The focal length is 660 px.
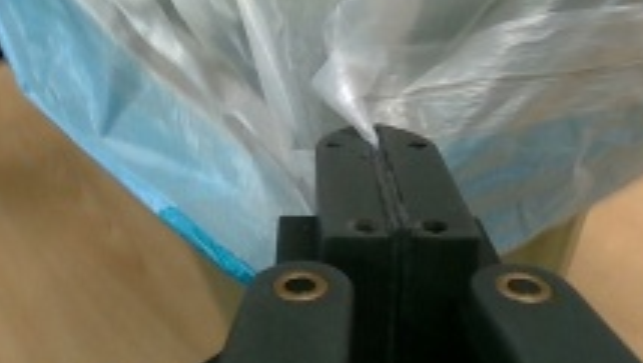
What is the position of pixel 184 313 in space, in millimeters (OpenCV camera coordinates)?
(-66, 63, 318)

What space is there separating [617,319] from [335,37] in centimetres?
22.4

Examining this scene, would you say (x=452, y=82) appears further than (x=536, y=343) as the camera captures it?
Yes

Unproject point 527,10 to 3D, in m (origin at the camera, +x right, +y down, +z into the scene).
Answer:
(0.042, -0.035, 0.132)

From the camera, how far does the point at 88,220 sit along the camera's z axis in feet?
1.243

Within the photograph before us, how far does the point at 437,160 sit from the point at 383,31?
4.0 centimetres

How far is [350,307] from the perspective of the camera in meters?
0.068

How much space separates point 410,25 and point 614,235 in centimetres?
24.3

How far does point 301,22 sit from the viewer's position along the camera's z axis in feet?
0.442

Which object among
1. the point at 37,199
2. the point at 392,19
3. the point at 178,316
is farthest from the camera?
the point at 37,199

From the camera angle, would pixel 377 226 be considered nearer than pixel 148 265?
Yes

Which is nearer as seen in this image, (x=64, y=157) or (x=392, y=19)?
(x=392, y=19)

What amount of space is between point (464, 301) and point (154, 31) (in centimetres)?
9.9

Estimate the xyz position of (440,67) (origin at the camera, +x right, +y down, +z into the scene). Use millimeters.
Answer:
(24, -23, 132)

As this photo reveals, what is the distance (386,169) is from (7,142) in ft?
1.379

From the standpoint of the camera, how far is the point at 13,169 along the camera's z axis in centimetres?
42.5

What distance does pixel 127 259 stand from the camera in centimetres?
35.0

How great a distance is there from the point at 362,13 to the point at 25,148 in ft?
1.242

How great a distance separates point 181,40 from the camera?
14.3 cm

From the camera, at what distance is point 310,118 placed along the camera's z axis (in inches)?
5.30

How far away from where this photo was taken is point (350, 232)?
0.080 meters

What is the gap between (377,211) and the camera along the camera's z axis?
8.6 centimetres

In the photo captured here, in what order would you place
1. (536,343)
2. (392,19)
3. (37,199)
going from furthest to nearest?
1. (37,199)
2. (392,19)
3. (536,343)
